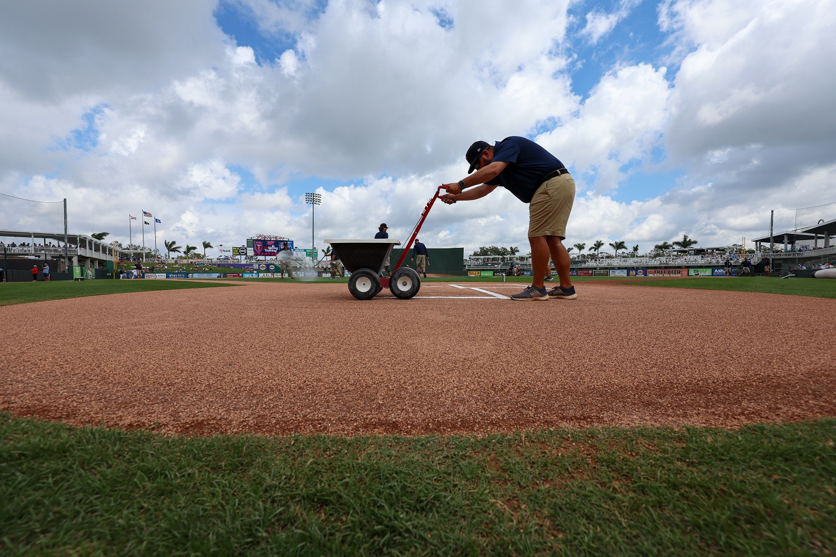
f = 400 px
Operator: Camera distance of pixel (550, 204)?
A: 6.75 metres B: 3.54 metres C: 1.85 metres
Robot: B
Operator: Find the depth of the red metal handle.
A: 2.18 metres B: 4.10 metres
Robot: B
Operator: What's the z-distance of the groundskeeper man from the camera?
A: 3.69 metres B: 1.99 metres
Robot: A
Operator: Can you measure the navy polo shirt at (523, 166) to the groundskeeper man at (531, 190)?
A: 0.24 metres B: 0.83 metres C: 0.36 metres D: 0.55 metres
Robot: A
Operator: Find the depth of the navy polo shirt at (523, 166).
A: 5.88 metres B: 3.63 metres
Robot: B
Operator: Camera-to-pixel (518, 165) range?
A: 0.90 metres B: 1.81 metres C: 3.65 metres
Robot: C
